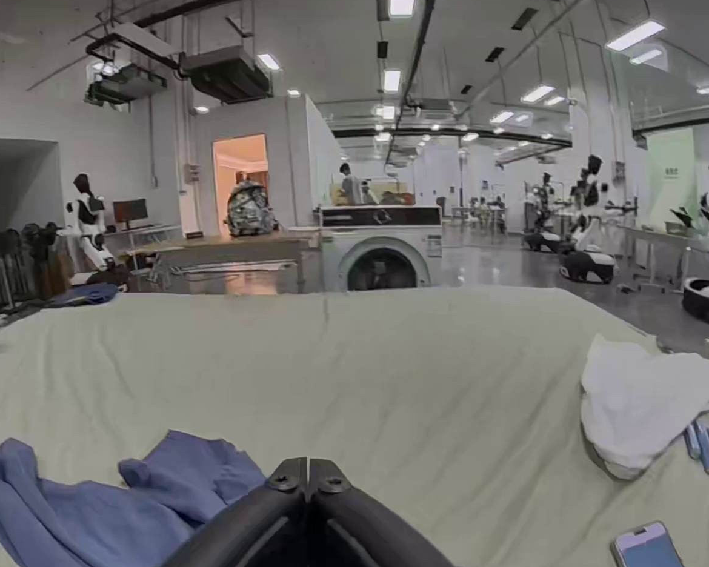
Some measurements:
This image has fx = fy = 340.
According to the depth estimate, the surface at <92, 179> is 433 centimetres from the camera.
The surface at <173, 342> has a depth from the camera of 72 centimetres.
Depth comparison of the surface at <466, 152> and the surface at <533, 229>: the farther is the surface at <466, 152>.
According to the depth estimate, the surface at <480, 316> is 87 centimetres from the camera.
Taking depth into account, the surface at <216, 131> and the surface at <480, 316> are 695 centimetres apart.
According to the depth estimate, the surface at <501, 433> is 41 centimetres from the camera.
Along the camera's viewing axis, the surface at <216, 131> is 621 centimetres out.
